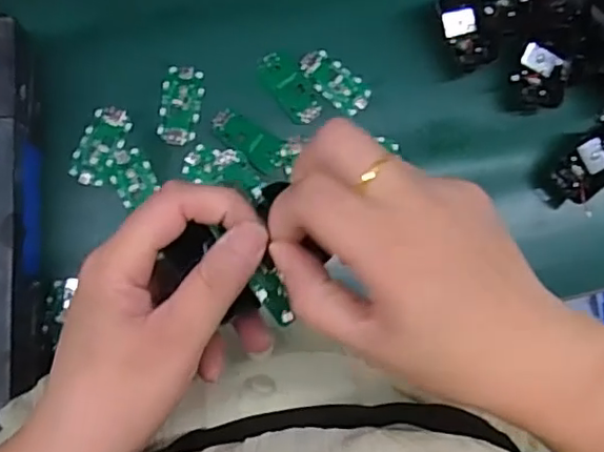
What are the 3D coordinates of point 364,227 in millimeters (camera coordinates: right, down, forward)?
(21, 1, 214)

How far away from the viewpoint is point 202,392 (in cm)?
28.5

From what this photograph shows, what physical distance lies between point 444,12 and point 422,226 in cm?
37.8

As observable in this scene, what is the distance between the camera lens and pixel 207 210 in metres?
0.245

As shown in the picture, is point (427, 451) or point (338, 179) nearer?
point (427, 451)

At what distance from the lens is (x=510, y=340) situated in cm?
21.3

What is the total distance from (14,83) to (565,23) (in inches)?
17.05

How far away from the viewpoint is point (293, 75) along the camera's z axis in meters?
0.532

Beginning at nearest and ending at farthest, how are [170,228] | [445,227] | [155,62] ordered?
1. [445,227]
2. [170,228]
3. [155,62]

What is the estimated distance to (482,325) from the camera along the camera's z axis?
0.213 meters

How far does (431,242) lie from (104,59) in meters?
0.382

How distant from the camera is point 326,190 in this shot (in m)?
0.219

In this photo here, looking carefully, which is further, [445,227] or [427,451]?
[445,227]

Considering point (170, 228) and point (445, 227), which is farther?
point (170, 228)

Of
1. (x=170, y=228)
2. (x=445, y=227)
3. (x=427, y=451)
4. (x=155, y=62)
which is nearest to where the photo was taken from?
(x=427, y=451)

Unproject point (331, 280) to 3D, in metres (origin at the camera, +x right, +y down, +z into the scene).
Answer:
(0.011, 0.020, 0.239)

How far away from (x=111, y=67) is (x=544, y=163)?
0.382m

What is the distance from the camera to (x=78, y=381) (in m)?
0.221

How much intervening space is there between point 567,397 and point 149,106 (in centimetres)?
39.8

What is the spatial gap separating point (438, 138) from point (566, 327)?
1.118 ft

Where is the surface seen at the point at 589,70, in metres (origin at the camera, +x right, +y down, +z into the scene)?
(0.244, -0.131, 0.538)

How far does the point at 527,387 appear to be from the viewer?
0.705ft

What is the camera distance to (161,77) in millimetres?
517
